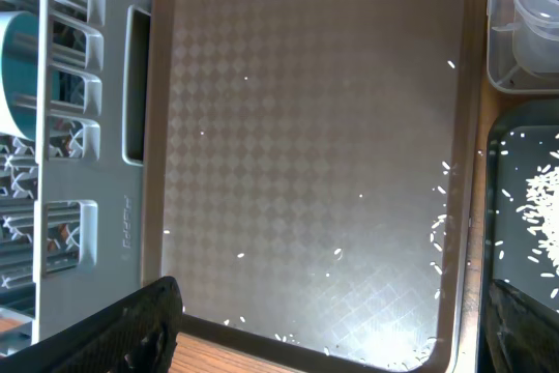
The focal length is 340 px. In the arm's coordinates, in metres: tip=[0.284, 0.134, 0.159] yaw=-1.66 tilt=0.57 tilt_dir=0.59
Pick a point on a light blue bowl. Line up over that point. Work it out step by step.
Light blue bowl: pixel (17, 21)
Where the gripper would land: (412, 234)
Gap right in the picture ~ -0.309 m
Gap up in the picture ~ 0.169 m
Picture right, in the arm's axes = (cos(yaw), sin(yaw)) = (cos(-1.66), sin(-1.66)) = (-0.089, -0.996)
Picture up, in the arm's axes = (-sin(yaw), cos(yaw)) = (0.996, -0.089)
Move = gap right * picture right + gap up * picture up = -0.309 * (-0.089, -0.996) + 0.169 * (0.996, -0.089) = (0.196, 0.293) m
New position = tip + move = (0.284, 0.134) + (0.196, 0.293) = (0.480, 0.427) m
Distance to move = sqrt(0.196**2 + 0.293**2) = 0.353 m
Lined up to begin with (within 0.02 m)? 0.353 >= 0.02, so no
